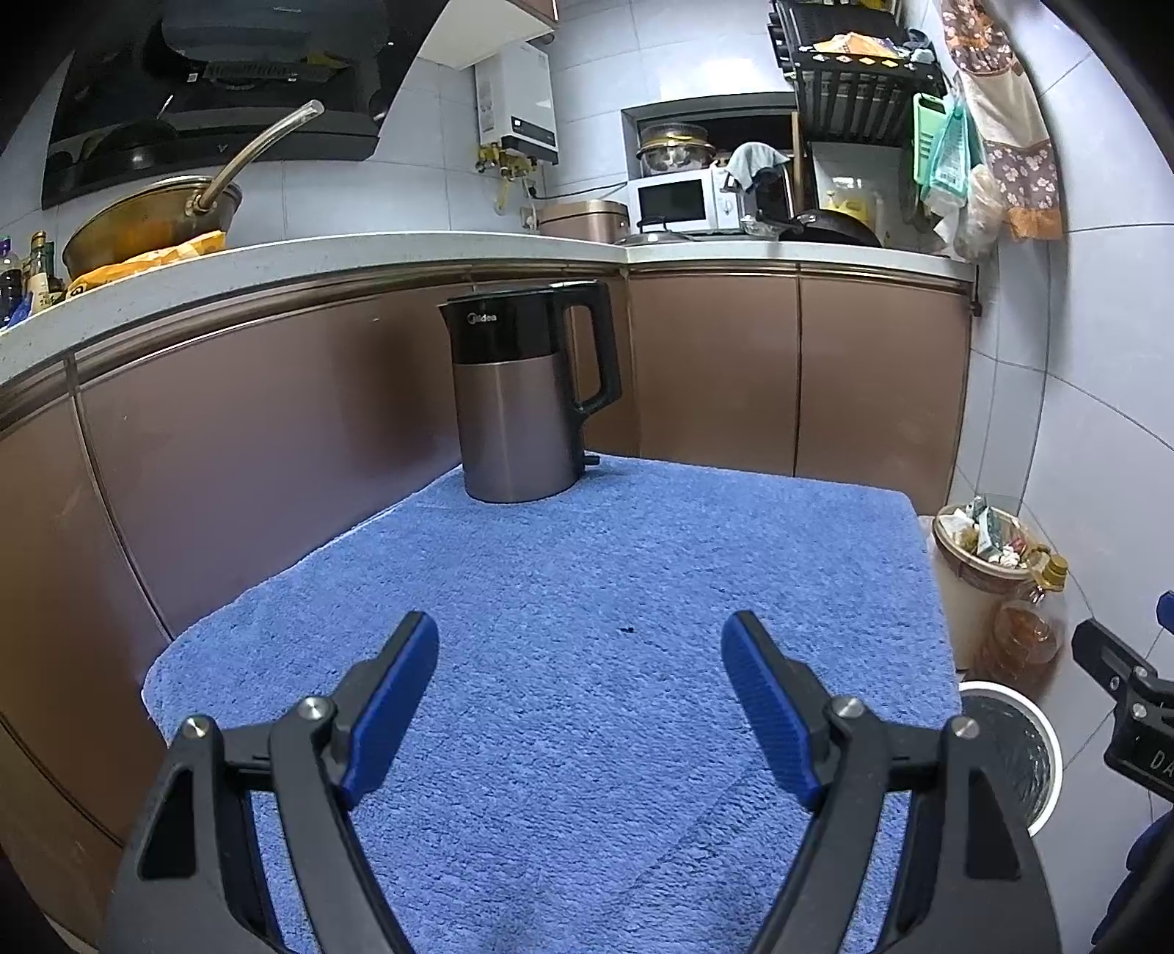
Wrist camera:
Question: For a two-finger grasp, how wide is the dark electric kettle seen at (519, 415) in cm?
Answer: about 19.2 cm

Question: what depth is the beige bin seen at (596, 220) at
Give it in cm.
Answer: about 130.0 cm

Question: Estimate the distance that separates the beige bin seen at (596, 220) and the blue towel seen at (580, 793). Give it in cm.
Answer: about 153.3 cm

Question: Which is nearer in depth, the blue towel seen at (580, 793) or the dark electric kettle seen at (519, 415)?
Answer: the blue towel

